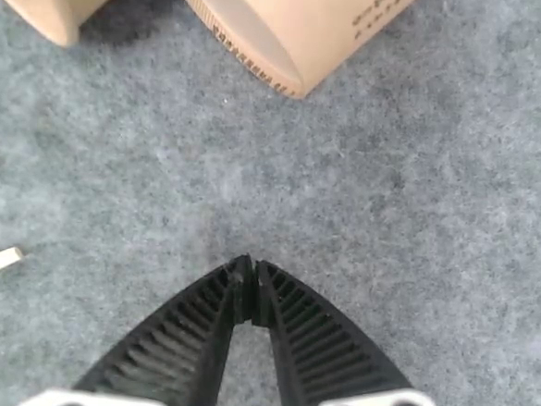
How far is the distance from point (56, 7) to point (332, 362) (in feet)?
0.357

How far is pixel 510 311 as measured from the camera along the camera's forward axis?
14.7 cm

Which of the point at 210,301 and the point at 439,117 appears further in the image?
the point at 439,117

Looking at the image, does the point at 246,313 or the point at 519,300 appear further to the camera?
the point at 519,300

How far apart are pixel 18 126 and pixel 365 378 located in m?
0.121

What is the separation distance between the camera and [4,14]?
5.17 inches

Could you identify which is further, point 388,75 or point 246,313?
point 388,75

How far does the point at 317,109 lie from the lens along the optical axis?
0.142 m

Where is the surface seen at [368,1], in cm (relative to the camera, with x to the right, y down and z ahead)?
(2.3, -4.8, 9.9)

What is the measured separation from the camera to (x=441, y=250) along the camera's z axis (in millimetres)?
145

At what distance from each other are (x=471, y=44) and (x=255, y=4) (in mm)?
99

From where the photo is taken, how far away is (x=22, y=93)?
0.130 meters

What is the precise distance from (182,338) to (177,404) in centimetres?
1.8

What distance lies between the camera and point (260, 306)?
4.52 inches

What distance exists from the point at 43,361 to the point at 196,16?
0.118 m

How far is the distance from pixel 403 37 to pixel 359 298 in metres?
0.094

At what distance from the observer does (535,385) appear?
14.6cm

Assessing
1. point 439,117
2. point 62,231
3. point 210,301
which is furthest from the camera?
point 439,117

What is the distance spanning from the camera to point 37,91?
13.1 centimetres

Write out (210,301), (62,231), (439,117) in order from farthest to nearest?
(439,117) > (62,231) > (210,301)

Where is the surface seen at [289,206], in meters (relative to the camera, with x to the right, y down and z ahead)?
(0.006, 0.001, 0.138)

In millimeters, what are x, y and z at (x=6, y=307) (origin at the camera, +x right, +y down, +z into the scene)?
(-78, 31, 125)

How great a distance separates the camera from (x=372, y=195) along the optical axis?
0.143 meters
